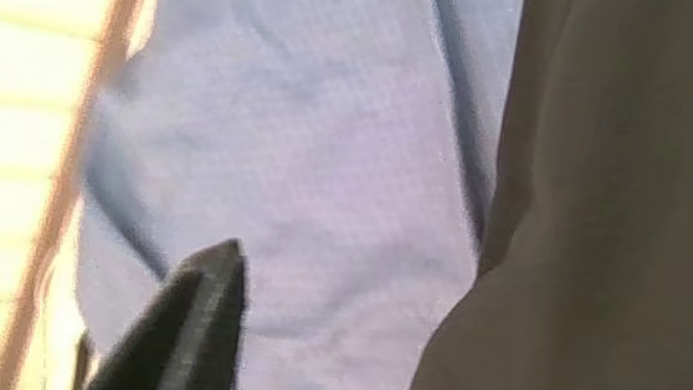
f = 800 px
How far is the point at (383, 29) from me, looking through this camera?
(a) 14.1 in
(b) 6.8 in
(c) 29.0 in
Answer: a
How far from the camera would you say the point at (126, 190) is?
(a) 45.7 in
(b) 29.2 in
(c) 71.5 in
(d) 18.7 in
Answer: d
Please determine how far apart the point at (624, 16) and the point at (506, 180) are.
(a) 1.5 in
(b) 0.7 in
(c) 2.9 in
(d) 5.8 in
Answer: c
